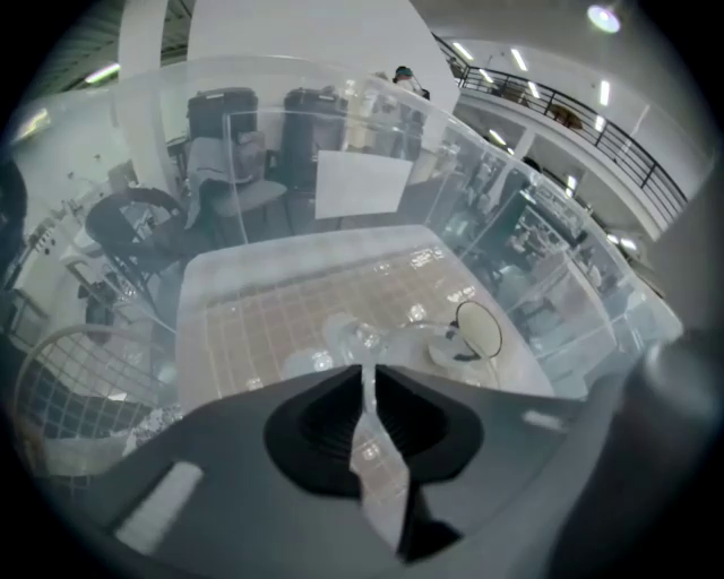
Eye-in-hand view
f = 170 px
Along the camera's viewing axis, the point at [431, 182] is 29.2cm out.
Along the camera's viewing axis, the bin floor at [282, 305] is 24.7cm out.
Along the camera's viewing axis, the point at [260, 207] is 18.6cm out.
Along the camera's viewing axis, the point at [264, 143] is 13.0cm out.
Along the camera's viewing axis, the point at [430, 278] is 37.1cm out.
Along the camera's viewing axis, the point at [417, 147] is 21.9cm out.
